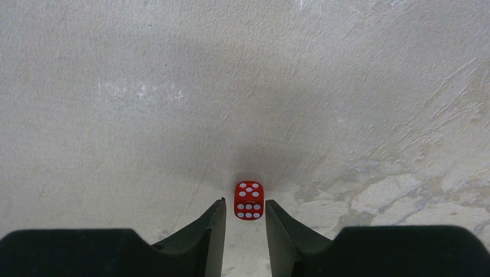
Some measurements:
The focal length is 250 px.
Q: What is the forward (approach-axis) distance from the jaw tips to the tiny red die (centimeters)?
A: Roughly 1.1 cm.
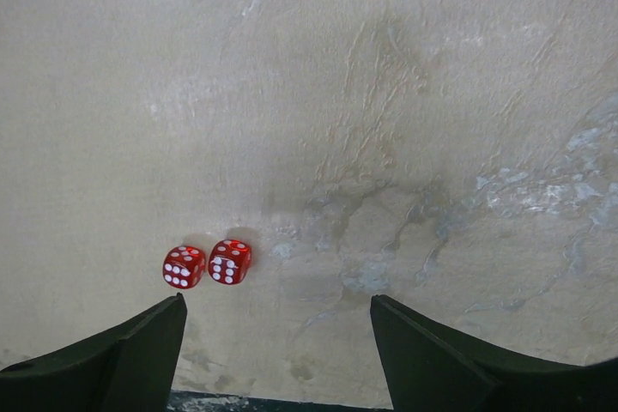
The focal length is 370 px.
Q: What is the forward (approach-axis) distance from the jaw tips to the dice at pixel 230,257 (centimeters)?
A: Roughly 3.9 cm.
